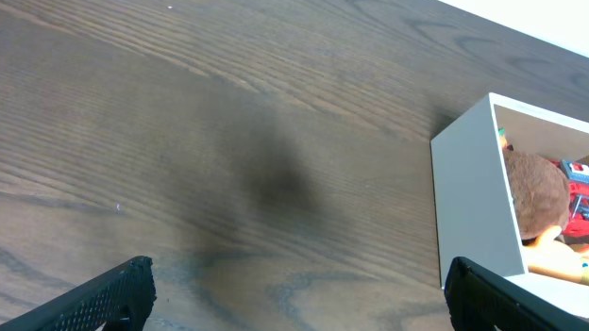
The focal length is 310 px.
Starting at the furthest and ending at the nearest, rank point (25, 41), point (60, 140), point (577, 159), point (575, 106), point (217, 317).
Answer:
point (575, 106) → point (577, 159) → point (25, 41) → point (60, 140) → point (217, 317)

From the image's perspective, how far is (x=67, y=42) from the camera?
0.338 m

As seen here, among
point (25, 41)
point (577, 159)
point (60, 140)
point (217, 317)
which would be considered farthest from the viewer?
point (577, 159)

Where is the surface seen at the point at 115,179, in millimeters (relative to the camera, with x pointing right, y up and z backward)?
(-168, -13, -286)

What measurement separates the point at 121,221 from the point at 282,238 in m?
0.147

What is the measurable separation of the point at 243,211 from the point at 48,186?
0.173m

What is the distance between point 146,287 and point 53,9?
1.349 ft

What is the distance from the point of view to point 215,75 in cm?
36.6

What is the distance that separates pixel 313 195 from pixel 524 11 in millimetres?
551

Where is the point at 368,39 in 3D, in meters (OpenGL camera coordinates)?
(0.113, 0.192, -0.464)

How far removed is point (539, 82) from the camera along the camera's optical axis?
0.526 metres

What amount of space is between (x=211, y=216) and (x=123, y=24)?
0.868 ft

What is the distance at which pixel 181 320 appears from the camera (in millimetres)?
250

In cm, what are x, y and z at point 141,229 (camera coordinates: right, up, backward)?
(-13.7, -5.7, -27.2)

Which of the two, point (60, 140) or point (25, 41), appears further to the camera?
point (25, 41)

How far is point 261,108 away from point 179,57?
117 mm

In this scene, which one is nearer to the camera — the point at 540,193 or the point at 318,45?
the point at 540,193

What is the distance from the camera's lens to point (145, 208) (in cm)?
28.2

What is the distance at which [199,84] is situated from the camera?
1.165ft

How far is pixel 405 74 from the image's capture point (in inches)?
17.70

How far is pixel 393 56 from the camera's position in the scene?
0.461 m

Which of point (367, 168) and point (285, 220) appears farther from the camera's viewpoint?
point (367, 168)

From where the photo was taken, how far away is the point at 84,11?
362 mm
